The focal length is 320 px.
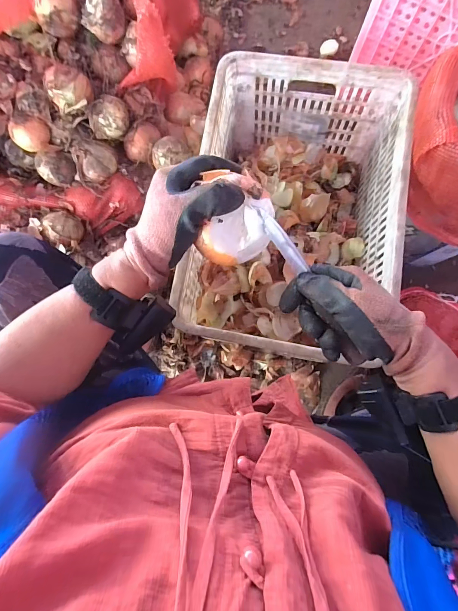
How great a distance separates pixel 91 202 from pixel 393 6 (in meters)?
0.697

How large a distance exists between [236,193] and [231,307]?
0.390m

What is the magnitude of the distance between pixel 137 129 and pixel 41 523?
711mm

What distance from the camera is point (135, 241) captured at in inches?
12.04

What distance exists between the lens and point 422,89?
50.1 cm

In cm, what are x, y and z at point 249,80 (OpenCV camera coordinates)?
(4.0, -43.6, 62.1)

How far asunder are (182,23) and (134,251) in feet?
2.351

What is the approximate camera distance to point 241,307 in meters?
0.669

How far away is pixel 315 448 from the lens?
26.8 cm

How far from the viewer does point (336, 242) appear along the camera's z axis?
656 mm

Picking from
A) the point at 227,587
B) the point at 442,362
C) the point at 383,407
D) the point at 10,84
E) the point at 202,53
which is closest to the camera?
the point at 227,587

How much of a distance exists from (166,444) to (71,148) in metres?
0.647

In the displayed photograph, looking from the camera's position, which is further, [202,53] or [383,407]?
[202,53]

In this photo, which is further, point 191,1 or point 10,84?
point 191,1

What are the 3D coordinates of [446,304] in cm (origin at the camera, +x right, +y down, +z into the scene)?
(51.2, -0.2, 75.1)

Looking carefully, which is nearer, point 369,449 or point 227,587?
point 227,587

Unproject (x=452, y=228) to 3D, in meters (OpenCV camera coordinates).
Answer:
(0.394, -0.136, 0.563)

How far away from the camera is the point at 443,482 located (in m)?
0.311

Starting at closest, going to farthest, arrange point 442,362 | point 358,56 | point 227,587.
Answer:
point 227,587 → point 442,362 → point 358,56

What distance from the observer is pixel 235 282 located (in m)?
0.620

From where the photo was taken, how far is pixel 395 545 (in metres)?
0.229

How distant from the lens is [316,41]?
894mm

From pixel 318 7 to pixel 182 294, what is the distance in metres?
0.975
